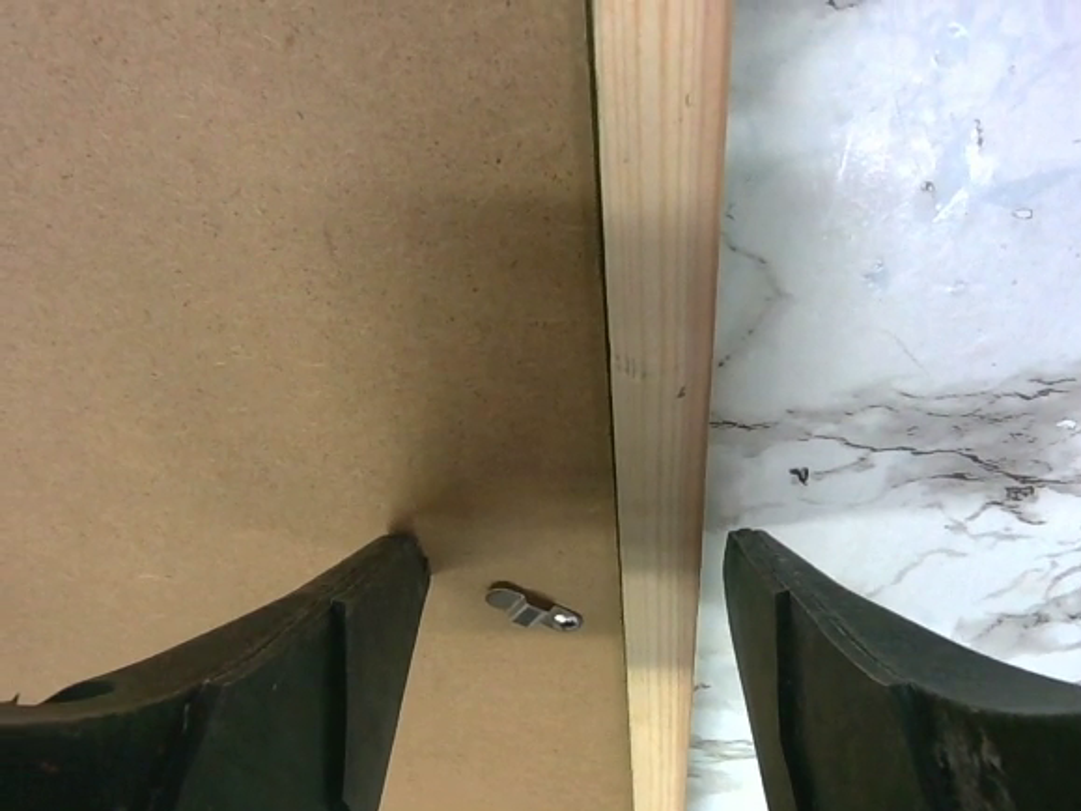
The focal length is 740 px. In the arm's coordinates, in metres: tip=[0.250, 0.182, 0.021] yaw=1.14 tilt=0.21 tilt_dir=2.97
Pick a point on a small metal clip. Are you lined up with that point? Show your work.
Small metal clip: pixel (529, 608)
Spot straight below the gripper: (572, 549)
Gap right in the image ≈ -0.010 m
Gap up in the image ≈ -0.019 m
Image right, in the arm's axes = (cos(yaw), sin(yaw)) = (cos(1.14), sin(1.14)) = (0.418, 0.909)
Image up, in the arm's axes = (-sin(yaw), cos(yaw)) = (-0.909, 0.418)
Move = gap right × image right + gap up × image up = -0.010 × (0.418, 0.909) + (-0.019) × (-0.909, 0.418) = (0.013, -0.017) m
New position = tip + move = (0.250, 0.182) + (0.013, -0.017) = (0.263, 0.165) m
Length of the move = √(0.013² + (-0.017)²) = 0.021 m
Lined up (within 0.02 m)? 0.021 ≥ 0.02, so no
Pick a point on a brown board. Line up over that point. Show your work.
Brown board: pixel (301, 262)
Spot straight below the gripper: (572, 549)
Gap right in the image ≈ -0.039 m
Gap up in the image ≈ 0.061 m
Image right, in the arm's axes = (cos(yaw), sin(yaw)) = (cos(1.14), sin(1.14)) = (0.418, 0.909)
Image up, in the arm's axes = (-sin(yaw), cos(yaw)) = (-0.909, 0.418)
Move = gap right × image right + gap up × image up = -0.039 × (0.418, 0.909) + 0.061 × (-0.909, 0.418) = (-0.072, -0.010) m
New position = tip + move = (0.250, 0.182) + (-0.072, -0.010) = (0.178, 0.172) m
Length of the move = √((-0.072)² + (-0.010)²) = 0.073 m
Lined up to begin with (within 0.02 m)? 0.073 ≥ 0.02, so no
